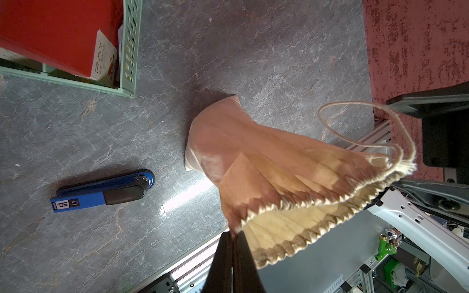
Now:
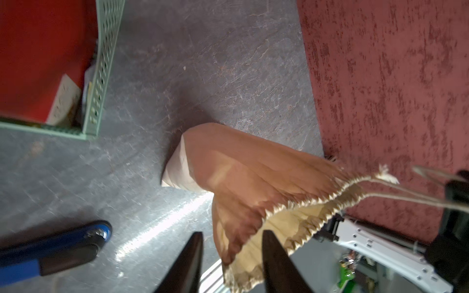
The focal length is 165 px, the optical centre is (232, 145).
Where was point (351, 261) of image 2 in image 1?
[395, 236]
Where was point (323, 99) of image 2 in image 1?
[380, 47]
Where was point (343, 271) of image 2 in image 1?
[384, 245]
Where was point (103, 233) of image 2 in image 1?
[148, 179]
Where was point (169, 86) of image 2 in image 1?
[195, 41]
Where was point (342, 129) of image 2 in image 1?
[404, 84]
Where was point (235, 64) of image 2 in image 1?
[267, 10]
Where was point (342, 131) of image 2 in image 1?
[404, 87]
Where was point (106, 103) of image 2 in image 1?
[140, 63]
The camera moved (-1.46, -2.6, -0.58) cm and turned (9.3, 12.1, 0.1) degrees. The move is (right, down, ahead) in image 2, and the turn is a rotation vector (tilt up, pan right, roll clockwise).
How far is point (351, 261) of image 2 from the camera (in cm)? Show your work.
Same point in image 1: (395, 236)
Lens distortion: small, but non-square pixels can throw off triangulation
Estimated depth ≈ 74.4 cm
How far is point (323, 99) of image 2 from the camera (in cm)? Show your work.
Same point in image 1: (380, 47)
Lens distortion: small, but non-square pixels can throw off triangulation
Estimated depth ≈ 65.9 cm
